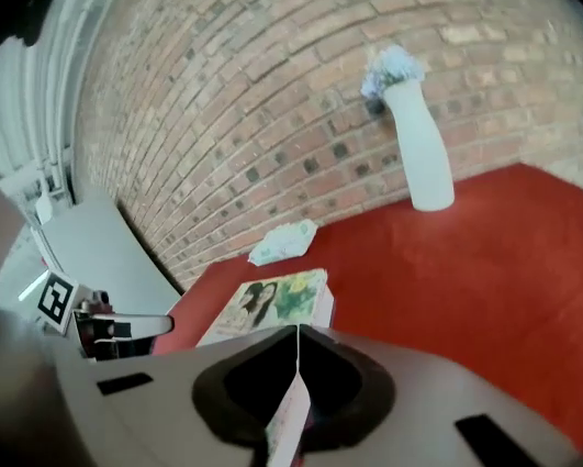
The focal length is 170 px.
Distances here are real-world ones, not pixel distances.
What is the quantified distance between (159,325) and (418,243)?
39.4 centimetres

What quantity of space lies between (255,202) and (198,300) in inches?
14.34

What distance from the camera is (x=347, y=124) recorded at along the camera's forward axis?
349 millimetres

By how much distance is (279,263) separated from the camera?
41.5 cm

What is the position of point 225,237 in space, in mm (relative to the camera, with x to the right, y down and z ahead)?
(-271, 16, 660)

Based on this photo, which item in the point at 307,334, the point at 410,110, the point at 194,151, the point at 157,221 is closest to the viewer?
the point at 307,334

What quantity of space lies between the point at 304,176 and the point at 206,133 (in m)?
0.35

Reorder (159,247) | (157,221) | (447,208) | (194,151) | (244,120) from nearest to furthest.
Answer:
(447,208), (244,120), (194,151), (157,221), (159,247)

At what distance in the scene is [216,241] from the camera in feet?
2.26

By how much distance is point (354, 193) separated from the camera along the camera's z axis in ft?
1.39

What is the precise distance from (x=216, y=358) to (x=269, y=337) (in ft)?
0.12

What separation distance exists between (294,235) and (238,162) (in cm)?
29.6

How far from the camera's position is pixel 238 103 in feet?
1.29

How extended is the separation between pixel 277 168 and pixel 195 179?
0.33 meters

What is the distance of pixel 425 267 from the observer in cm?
18.3

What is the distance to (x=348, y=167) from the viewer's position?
0.40 meters

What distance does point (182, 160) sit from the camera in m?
0.54

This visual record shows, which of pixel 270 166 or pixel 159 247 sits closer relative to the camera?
pixel 270 166

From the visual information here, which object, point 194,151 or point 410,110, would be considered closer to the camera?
point 410,110

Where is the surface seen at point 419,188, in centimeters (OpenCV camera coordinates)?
(25.3, -9.4, 27.5)

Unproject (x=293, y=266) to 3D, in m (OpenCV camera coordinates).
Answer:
(0.005, 0.074, 0.367)

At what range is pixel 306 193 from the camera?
0.47 meters

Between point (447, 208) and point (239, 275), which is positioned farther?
point (239, 275)
